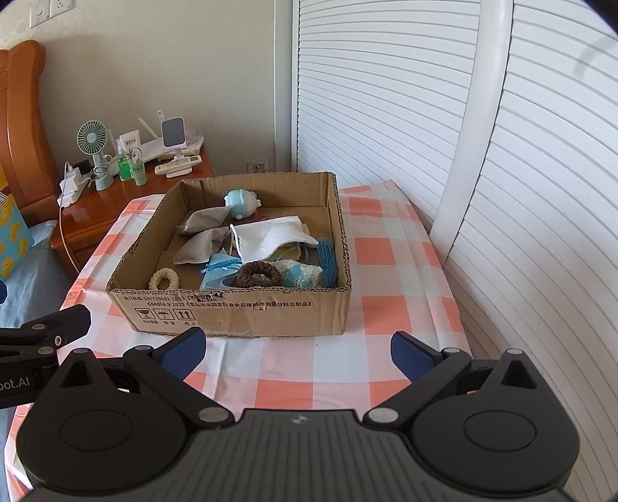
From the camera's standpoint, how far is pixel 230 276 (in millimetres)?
309

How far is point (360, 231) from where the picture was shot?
1.428ft

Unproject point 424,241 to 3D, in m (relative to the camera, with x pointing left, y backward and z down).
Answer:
(-0.195, -0.422, -0.037)

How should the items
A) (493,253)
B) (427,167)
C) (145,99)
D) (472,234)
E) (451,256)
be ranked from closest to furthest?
(493,253) < (472,234) < (451,256) < (427,167) < (145,99)

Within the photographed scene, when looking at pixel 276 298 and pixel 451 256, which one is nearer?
pixel 276 298

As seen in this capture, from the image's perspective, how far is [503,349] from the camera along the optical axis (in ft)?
1.101

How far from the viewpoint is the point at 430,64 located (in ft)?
1.156

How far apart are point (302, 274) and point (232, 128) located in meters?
0.849

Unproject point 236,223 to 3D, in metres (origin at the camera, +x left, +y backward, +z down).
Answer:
(0.097, -0.432, -0.064)

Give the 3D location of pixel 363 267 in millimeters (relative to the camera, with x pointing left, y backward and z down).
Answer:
(-86, -382, 3)

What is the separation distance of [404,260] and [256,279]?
212mm

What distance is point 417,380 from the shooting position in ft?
0.229

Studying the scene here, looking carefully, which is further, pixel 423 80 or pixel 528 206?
pixel 423 80

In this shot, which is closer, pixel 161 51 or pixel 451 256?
pixel 451 256

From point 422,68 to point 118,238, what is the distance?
598mm

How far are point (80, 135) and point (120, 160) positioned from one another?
15.8 centimetres

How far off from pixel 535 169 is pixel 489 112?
92 mm

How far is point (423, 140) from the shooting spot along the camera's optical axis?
0.442 metres

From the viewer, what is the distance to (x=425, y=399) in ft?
0.200

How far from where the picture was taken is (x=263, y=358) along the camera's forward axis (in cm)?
29.0

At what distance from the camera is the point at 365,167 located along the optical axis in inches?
25.50

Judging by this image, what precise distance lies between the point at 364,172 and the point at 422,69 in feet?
1.009

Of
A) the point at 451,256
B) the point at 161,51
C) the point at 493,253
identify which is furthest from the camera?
the point at 161,51
